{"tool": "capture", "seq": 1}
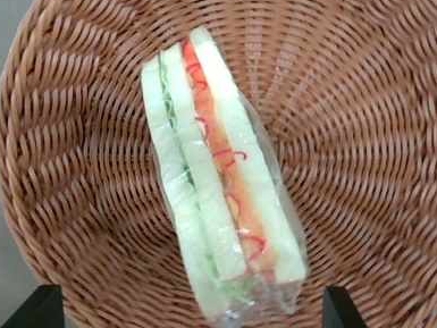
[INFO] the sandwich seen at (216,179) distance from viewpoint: 20.2 cm
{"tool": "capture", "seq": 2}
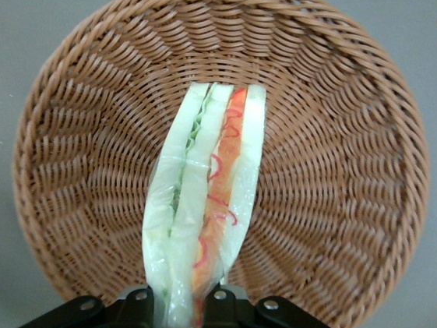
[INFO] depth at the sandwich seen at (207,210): 14.1 cm
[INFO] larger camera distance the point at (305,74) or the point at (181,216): The point at (305,74)
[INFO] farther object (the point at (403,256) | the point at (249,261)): The point at (249,261)
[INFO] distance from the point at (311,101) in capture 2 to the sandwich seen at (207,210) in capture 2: 14.3 cm
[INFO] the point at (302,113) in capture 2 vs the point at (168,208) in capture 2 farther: The point at (302,113) in capture 2
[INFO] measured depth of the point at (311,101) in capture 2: 23.9 cm
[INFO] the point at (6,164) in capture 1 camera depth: 24.9 cm
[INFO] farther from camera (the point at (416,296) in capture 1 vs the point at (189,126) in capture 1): The point at (416,296) in capture 1
